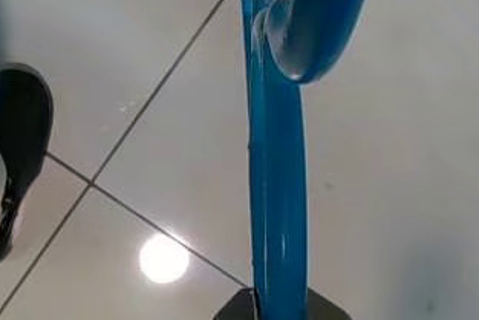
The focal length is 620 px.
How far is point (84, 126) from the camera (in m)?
0.609
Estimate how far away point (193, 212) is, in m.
0.652
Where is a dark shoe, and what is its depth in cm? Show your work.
Pixel: (13, 112)
Edges: (13, 66), (13, 239)
Size in pixels = 239 − 66 = 173 px
Actual size ≈ 16.8 cm
Distance = focal length × actual size / size in pixels = 620 × 16.8 / 173 = 60.2 cm
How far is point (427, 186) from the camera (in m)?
0.670
